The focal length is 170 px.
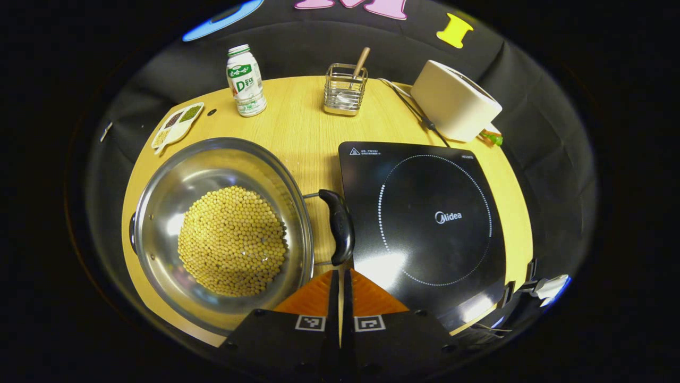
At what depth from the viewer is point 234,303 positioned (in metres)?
0.143

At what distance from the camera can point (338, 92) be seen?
0.931ft

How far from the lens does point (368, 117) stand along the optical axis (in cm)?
32.3

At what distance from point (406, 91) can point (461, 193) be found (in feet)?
1.430

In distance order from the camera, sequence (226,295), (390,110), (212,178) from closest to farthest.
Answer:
(226,295)
(212,178)
(390,110)

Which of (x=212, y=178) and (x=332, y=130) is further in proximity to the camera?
(x=332, y=130)

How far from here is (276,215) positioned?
0.209m

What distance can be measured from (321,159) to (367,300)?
9.14 inches

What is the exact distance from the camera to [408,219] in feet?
0.587

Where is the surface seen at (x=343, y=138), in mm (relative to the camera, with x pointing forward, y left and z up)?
(290, -8, 114)

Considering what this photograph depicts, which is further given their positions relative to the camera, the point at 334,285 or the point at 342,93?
the point at 342,93

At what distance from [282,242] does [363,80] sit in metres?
0.314

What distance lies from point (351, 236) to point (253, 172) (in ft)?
0.501

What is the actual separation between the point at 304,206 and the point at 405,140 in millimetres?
260

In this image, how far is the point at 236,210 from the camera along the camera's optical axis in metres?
0.207

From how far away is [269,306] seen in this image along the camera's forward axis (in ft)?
0.473

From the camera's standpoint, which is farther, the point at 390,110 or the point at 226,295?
the point at 390,110

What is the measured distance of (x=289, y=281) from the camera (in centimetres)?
16.6

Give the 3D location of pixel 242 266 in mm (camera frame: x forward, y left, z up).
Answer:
(175, 124, -104)

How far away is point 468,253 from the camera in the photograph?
0.541ft

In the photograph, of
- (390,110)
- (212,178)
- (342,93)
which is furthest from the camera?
(390,110)

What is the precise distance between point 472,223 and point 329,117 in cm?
33.0

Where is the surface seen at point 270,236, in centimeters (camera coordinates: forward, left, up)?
(19.8, 8.8, -6.1)
